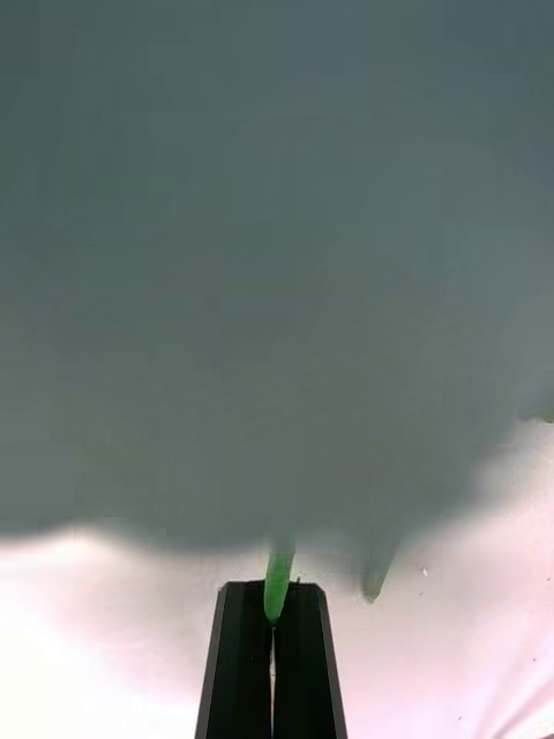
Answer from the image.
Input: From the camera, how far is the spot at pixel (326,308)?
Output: 9.5 cm
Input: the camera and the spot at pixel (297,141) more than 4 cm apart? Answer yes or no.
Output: yes
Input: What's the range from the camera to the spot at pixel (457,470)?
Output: 11.4 cm
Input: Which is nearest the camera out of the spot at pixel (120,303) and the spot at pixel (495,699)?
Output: the spot at pixel (120,303)
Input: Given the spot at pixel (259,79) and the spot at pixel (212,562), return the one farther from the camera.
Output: the spot at pixel (212,562)
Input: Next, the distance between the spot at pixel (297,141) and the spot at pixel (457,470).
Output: 8.6 cm
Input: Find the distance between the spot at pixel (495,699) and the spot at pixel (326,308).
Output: 15.8 cm
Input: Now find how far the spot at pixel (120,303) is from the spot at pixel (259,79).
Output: 4.9 cm
